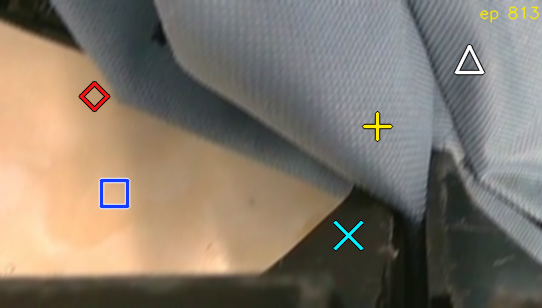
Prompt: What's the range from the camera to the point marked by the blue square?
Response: 150 mm

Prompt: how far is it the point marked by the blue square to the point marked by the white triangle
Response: 82 mm

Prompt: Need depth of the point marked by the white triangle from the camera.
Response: 132 mm

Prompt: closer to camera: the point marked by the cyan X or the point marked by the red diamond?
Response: the point marked by the cyan X

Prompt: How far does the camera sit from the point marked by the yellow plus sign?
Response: 114 mm

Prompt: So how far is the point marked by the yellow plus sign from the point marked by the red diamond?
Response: 64 mm

